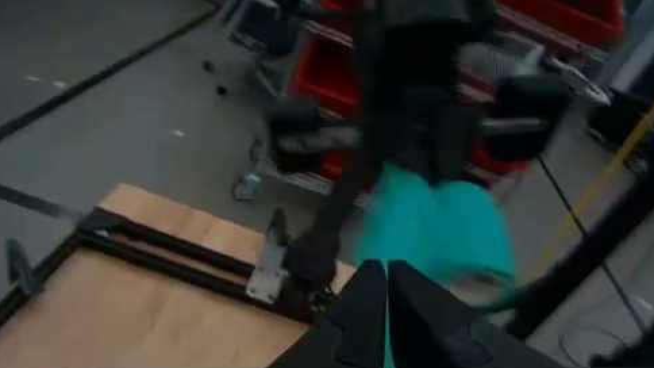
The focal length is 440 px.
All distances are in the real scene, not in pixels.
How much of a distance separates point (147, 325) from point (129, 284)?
8.4cm

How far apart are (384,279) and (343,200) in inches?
22.15

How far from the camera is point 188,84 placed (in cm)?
305.0

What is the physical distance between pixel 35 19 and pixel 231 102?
1409 mm

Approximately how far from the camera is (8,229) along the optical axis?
1.63 m

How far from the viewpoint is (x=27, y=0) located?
320.9cm

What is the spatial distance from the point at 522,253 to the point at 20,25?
356.7cm

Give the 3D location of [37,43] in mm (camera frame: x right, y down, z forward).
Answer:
(-1789, -862, 2792)

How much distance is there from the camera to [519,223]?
3.11 m

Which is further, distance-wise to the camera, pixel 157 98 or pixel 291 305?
pixel 157 98

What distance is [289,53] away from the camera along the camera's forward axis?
10.230 ft

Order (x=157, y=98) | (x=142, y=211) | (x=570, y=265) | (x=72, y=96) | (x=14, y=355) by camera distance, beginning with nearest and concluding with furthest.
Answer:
1. (x=14, y=355)
2. (x=570, y=265)
3. (x=142, y=211)
4. (x=72, y=96)
5. (x=157, y=98)

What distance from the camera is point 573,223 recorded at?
3.37 m

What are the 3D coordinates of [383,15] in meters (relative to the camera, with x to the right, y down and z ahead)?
(0.030, -0.090, 0.238)

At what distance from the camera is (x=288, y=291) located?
75.4 centimetres

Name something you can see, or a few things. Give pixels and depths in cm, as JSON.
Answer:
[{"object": "roll", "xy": [430, 226], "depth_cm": 21.6}]

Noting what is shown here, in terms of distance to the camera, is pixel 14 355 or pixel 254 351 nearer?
pixel 14 355

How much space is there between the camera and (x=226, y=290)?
0.74 m
